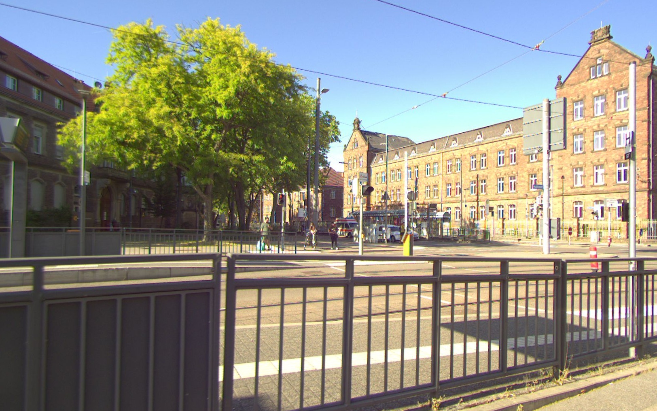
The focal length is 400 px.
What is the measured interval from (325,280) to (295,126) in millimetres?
22612

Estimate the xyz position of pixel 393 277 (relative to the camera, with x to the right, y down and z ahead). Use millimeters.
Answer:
(1710, 1799, 10290)

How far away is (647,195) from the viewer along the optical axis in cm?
4057

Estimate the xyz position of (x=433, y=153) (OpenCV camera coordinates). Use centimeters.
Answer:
(1834, -867, 6878)

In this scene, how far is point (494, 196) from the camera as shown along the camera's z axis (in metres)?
57.4

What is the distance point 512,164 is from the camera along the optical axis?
5502 cm

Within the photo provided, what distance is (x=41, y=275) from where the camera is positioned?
9.12m

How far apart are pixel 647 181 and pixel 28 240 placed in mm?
51171

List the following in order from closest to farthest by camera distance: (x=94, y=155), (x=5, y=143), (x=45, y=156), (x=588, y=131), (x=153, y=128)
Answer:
(x=5, y=143) → (x=153, y=128) → (x=94, y=155) → (x=45, y=156) → (x=588, y=131)

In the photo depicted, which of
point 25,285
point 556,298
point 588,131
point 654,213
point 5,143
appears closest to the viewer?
point 556,298

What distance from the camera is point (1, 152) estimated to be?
9.66 metres

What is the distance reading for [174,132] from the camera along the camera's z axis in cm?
2329

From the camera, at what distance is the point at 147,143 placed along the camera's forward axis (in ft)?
66.7

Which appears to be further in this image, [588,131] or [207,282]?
[588,131]

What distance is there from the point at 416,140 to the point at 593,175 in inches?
1315

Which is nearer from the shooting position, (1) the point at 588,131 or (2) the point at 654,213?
(2) the point at 654,213

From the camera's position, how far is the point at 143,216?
55954 millimetres

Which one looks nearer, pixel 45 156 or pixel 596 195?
pixel 45 156

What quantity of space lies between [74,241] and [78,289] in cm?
360

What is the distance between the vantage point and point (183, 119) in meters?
27.0

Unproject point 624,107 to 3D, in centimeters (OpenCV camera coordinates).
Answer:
(313, -100, 411)

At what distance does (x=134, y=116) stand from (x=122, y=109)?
64 centimetres

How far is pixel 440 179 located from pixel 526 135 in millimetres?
48053
